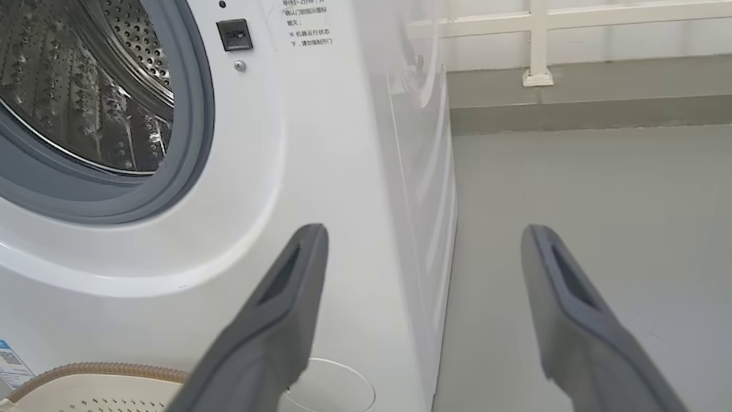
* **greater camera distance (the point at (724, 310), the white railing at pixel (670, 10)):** white railing at pixel (670, 10)
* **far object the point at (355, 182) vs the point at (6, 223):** point at (6, 223)
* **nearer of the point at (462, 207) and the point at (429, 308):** point at (429, 308)
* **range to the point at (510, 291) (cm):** 71
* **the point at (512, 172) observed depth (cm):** 97
